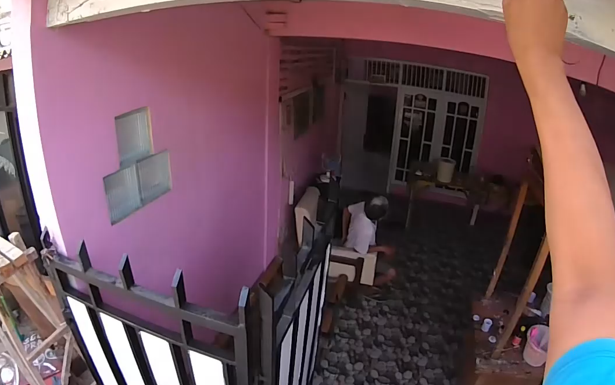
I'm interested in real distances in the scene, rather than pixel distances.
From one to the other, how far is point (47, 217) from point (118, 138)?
36.7 cm

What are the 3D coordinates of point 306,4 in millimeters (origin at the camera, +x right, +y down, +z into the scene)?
(20, -1174, 2022)

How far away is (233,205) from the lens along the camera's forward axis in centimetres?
201.2

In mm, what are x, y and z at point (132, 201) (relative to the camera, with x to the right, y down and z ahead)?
(-646, 31, 1211)

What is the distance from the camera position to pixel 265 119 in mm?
2283

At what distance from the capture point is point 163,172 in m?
1.380

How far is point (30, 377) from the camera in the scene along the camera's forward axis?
1.245 metres

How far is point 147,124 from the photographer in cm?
122.6

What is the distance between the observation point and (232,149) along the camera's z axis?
1921 millimetres

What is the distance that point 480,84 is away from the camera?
438.5 cm

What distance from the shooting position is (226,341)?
2.575ft

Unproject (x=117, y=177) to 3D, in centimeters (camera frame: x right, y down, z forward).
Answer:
(-65.7, -5.7, 111.6)

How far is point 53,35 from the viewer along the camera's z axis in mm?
697
